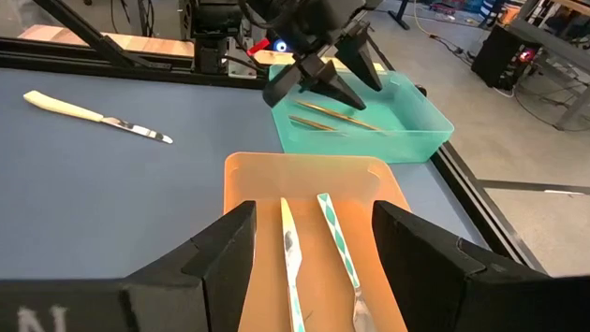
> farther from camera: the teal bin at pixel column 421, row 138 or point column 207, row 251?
the teal bin at pixel column 421, row 138
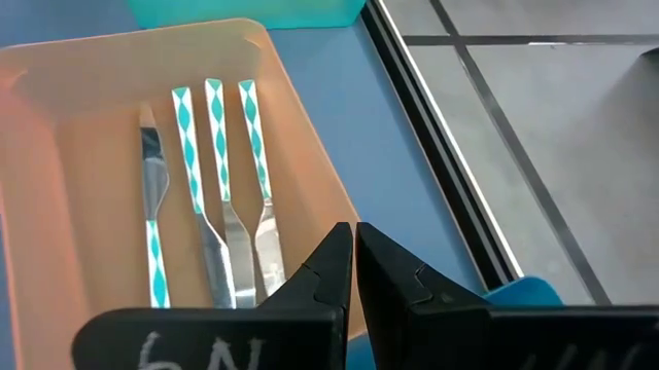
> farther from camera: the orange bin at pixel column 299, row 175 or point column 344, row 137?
point column 344, row 137
